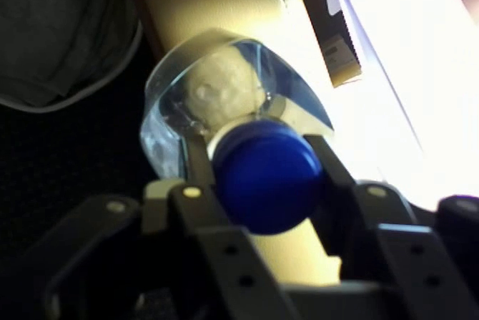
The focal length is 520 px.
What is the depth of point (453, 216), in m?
0.120
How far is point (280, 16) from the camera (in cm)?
34.0
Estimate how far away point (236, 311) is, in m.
0.081
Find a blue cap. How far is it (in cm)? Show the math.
Pixel: (269, 172)
Opposite edges: (236, 127), (295, 225)
Size in the image = √((295 - 236)² + (225 - 127)²) = 114 px
True size ≈ 3.3 cm
Depth = focal length × true size / size in the image = 520 × 3.3 / 114 = 15.1 cm
